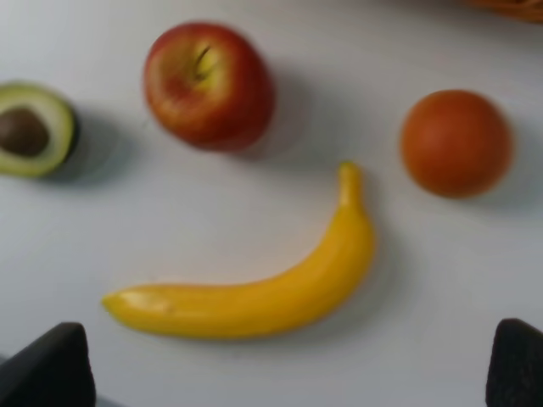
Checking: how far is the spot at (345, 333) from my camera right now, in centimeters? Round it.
36 centimeters

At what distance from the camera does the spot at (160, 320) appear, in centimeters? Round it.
33 centimeters

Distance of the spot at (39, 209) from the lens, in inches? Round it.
15 inches

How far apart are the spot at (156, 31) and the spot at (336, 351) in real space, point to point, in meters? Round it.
0.26 meters

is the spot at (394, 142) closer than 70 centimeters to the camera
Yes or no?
yes

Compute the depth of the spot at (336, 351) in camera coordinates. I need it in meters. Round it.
0.36 meters

